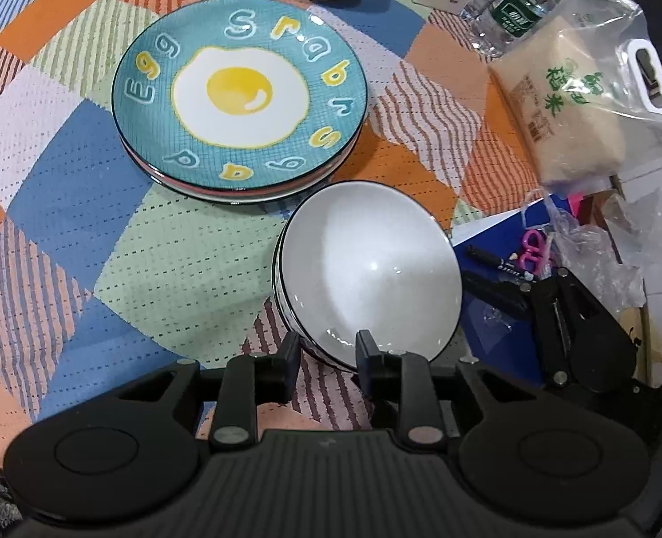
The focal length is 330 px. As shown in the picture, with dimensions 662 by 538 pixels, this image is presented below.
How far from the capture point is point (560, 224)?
0.312 meters

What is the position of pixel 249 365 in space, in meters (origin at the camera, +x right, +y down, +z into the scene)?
(-0.024, 0.029, 0.095)

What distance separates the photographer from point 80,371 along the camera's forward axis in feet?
0.584

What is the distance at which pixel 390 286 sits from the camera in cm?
20.5

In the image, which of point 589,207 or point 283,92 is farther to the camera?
point 589,207

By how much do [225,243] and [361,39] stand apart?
0.271 m

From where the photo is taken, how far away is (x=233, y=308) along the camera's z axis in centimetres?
22.6

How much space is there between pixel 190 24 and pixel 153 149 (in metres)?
0.129

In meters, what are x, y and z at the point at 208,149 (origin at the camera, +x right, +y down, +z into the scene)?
(-0.087, -0.085, 0.213)

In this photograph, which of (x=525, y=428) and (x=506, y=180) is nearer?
(x=525, y=428)

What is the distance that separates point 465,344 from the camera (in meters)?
0.287

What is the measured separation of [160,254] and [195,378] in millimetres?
158

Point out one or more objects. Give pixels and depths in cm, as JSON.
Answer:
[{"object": "patchwork tablecloth", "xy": [78, 237], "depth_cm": 19.3}, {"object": "teal fried-egg plate", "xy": [240, 99], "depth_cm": 22.6}, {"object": "white black-rimmed bowl", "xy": [375, 272], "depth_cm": 20.5}]

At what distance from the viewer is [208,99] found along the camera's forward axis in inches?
8.55

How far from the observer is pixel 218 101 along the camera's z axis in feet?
0.721

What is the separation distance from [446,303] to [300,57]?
0.763 feet

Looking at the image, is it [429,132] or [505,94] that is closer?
[429,132]

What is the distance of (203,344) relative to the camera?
0.703ft
